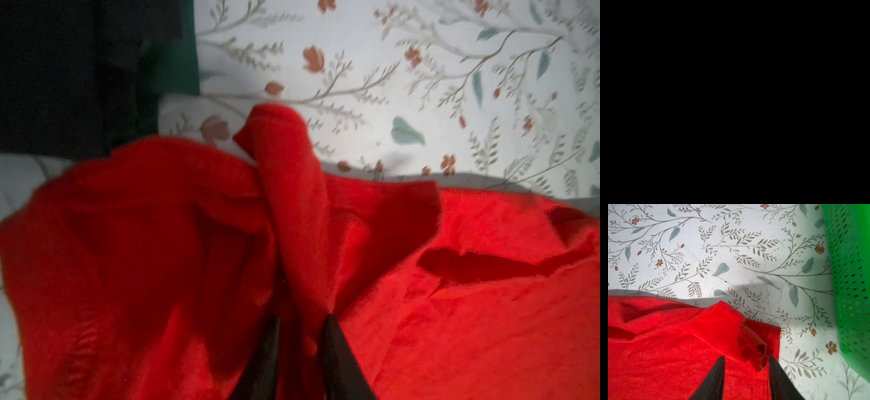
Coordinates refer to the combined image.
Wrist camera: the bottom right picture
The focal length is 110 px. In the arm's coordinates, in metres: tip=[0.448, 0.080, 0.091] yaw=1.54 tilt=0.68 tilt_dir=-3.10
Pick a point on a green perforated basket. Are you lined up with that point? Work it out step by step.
Green perforated basket: pixel (861, 288)
Going straight down, the gripper lands at: (749, 345)
Offset right in the picture: about 0.116 m
Offset up in the picture: about 0.063 m
Picture right, in the arm's axes = (cos(yaw), sin(yaw)) = (cos(1.54), sin(1.54)) = (0.031, 1.000)
Picture up, in the arm's axes = (-sin(yaw), cos(yaw)) = (-1.000, 0.031)
Move = offset right * picture right + offset up * picture up = 0.116 * (0.031, 1.000) + 0.063 * (-1.000, 0.031) = (-0.059, 0.118) m
Goal = tip + move = (0.448, 0.080) + (-0.059, 0.118) = (0.389, 0.198) m
Distance to move = sqrt((-0.059)^2 + 0.118^2) = 0.132 m
Lined up (within 0.02 m)? 0.132 >= 0.02, so no
